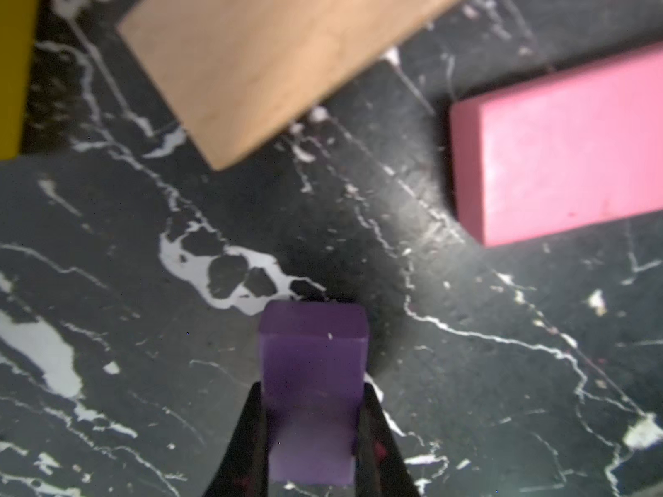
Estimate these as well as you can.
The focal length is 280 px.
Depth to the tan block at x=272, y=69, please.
The tan block at x=272, y=69 sits about 5.1 centimetres away.
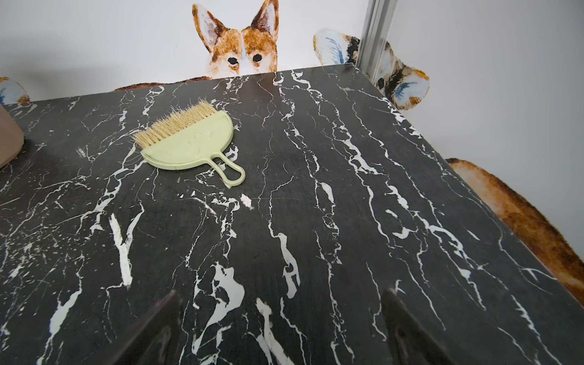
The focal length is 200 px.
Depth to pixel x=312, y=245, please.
Pixel x=312, y=245 sits about 18.2 centimetres away.
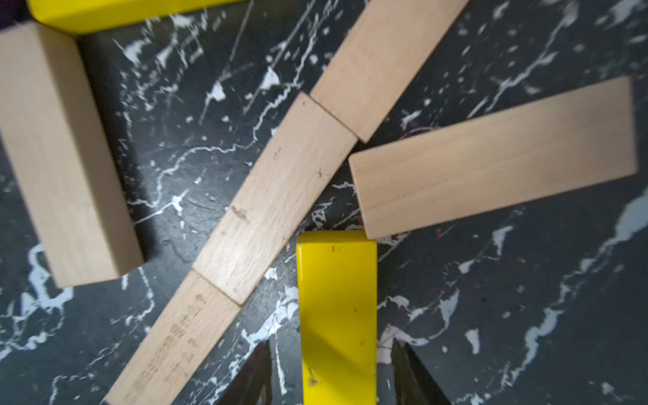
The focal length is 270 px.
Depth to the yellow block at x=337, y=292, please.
The yellow block at x=337, y=292 sits about 9.4 centimetres away.
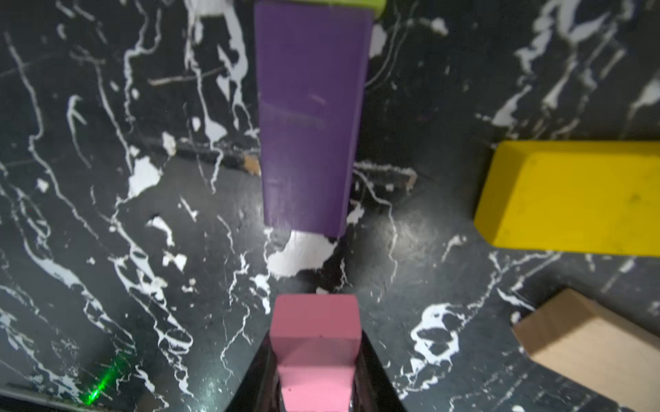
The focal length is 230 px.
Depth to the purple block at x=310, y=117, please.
The purple block at x=310, y=117 sits about 6.6 centimetres away.
